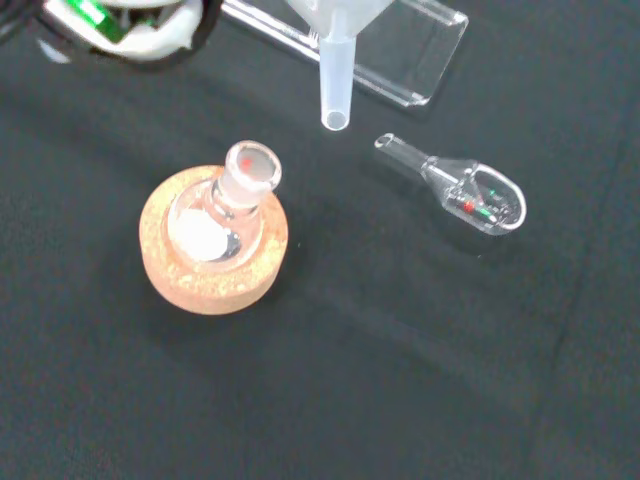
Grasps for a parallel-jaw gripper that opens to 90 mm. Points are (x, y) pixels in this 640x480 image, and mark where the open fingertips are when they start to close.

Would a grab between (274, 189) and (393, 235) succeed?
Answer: No

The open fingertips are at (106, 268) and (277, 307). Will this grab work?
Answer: No

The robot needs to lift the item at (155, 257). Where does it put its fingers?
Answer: [[139, 155], [311, 213]]

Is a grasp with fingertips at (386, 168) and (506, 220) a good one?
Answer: No

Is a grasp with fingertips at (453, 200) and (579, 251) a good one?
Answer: No

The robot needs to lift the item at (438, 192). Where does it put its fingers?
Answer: [[417, 155], [526, 231]]

